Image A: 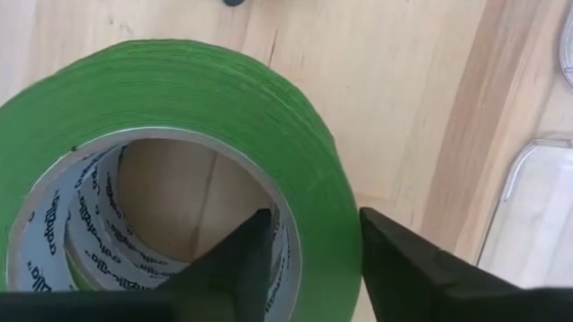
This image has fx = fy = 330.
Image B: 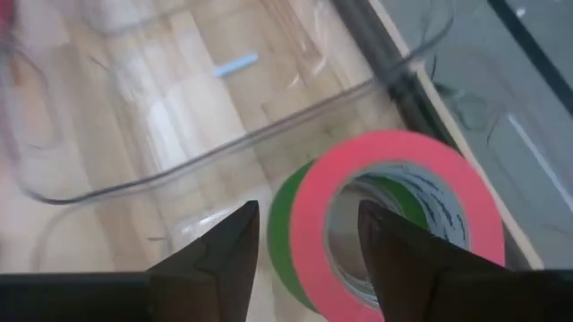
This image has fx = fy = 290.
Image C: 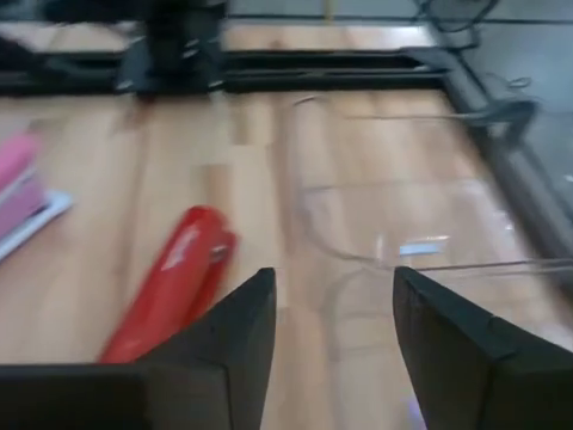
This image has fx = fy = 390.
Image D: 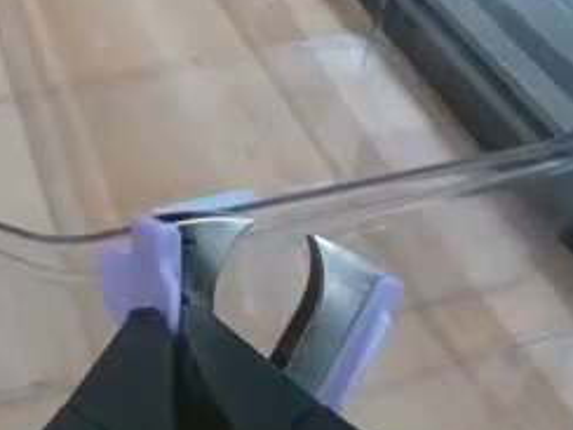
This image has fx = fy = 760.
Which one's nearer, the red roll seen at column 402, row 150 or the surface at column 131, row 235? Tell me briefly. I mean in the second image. Looks like the red roll seen at column 402, row 150.
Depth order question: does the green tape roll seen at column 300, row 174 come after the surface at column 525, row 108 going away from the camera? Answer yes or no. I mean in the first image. no
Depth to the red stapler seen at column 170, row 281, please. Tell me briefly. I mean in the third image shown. Maybe 10.7 inches.
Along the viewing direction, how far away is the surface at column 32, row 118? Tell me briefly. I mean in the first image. Maybe 3.3 inches.
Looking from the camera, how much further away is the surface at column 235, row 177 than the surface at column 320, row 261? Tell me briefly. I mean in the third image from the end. Just about 3.5 inches.
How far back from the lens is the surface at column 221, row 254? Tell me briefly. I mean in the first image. 2.7 inches.
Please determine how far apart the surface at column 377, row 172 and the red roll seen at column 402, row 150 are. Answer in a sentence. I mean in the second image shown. I'd say 1.4 inches.
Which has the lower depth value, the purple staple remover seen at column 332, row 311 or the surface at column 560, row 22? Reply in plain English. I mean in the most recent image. The purple staple remover seen at column 332, row 311, it seems.
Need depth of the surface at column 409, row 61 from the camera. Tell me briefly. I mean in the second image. 9.8 inches.
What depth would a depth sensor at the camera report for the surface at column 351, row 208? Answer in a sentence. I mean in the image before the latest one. It's roughly 15.6 inches from the lens.
